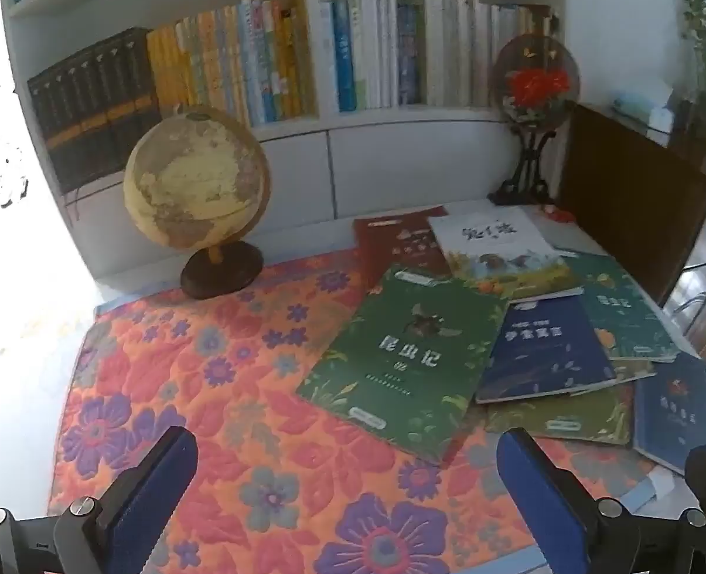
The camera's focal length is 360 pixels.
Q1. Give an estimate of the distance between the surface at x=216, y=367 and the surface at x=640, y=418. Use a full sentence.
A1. The distance of the surface at x=216, y=367 from the surface at x=640, y=418 is about 489 mm.

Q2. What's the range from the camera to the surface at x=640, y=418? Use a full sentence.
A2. The surface at x=640, y=418 lies at roughly 280 mm from the camera.

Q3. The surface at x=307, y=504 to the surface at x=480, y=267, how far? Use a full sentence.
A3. As the crow flies, the surface at x=307, y=504 to the surface at x=480, y=267 is 354 mm.

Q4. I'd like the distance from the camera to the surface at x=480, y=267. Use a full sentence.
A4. From the viewpoint of this photo, the surface at x=480, y=267 is 458 mm away.

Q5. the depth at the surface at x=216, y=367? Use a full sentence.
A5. From the lens, the surface at x=216, y=367 is about 389 mm away.

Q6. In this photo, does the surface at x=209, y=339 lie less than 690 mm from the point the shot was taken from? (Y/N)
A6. Y.

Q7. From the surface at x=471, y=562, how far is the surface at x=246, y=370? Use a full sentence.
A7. The direct distance between the surface at x=471, y=562 and the surface at x=246, y=370 works out to 306 mm.

